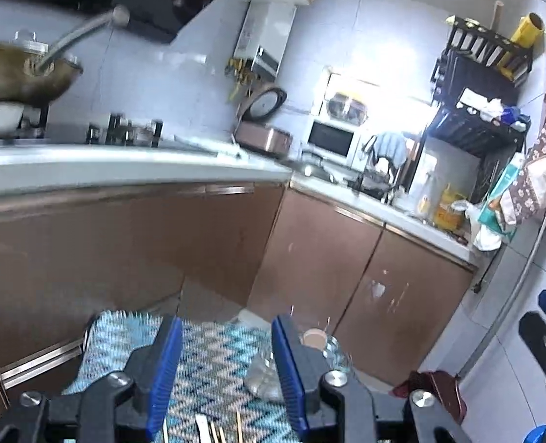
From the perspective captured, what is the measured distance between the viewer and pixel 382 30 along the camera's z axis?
152.7 cm

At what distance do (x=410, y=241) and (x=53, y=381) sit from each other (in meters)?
1.240

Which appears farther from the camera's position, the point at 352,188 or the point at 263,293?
the point at 263,293

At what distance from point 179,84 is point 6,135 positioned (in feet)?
3.294

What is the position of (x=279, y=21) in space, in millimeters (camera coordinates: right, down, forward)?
(80, -1150, 1445)

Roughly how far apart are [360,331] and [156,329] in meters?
0.961

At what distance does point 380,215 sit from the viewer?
1.151 meters

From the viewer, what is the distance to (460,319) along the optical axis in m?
0.973

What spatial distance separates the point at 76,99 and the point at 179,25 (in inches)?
18.90

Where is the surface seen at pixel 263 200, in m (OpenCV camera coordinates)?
(-0.033, -0.077, 1.119)

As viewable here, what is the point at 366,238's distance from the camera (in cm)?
118.4

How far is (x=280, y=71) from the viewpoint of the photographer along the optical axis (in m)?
1.776

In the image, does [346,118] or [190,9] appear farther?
[346,118]

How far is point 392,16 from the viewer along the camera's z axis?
58.18 inches

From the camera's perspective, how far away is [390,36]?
4.977 feet

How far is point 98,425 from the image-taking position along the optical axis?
5.0 centimetres

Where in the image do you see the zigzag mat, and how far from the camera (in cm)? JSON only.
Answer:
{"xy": [212, 354], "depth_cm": 55.8}

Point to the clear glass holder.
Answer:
(271, 374)

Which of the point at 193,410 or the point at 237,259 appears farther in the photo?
the point at 237,259
